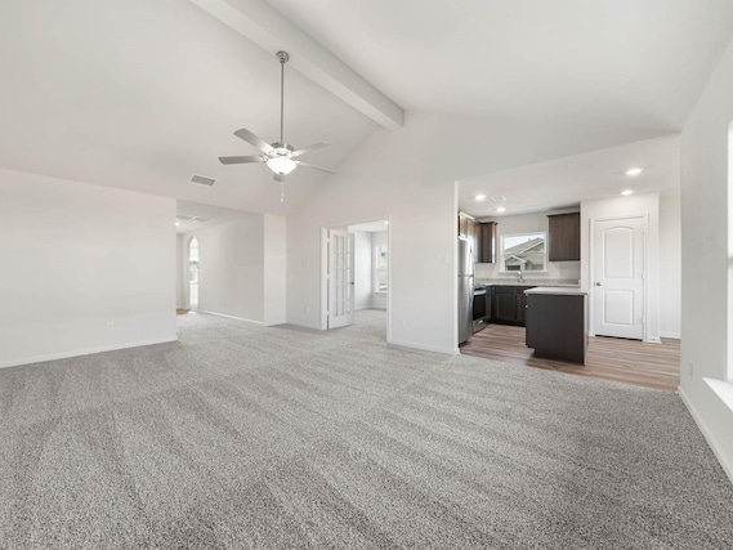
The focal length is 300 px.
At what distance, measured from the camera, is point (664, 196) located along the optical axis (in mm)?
5528

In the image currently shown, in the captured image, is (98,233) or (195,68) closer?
(195,68)

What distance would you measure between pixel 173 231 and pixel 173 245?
25 centimetres

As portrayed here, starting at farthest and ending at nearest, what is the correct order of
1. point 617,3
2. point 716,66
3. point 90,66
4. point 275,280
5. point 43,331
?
point 275,280
point 43,331
point 90,66
point 716,66
point 617,3

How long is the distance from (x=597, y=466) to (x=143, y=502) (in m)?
2.56

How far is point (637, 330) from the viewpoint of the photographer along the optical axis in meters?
5.39

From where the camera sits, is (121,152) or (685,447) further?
(121,152)

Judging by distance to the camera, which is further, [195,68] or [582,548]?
[195,68]

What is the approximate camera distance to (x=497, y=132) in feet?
12.7

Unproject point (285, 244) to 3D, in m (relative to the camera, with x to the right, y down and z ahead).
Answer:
(-1.89, -0.71, 6.90)

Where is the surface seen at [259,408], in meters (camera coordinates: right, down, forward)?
(-0.93, 1.15, 2.56)

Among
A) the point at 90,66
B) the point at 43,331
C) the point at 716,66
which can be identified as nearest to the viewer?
the point at 716,66

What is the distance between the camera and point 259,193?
18.6 ft

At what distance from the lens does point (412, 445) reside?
6.84 feet

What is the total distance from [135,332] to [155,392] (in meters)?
2.49

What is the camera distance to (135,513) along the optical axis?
143cm

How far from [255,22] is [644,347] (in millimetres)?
6531

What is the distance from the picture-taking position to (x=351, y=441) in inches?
83.1

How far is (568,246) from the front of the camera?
245 inches

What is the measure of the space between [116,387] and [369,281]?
24.0ft

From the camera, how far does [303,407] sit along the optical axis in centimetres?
260

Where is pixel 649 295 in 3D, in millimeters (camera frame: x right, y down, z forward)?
(4691, 345, 5318)

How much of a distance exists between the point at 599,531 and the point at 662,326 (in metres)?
5.85
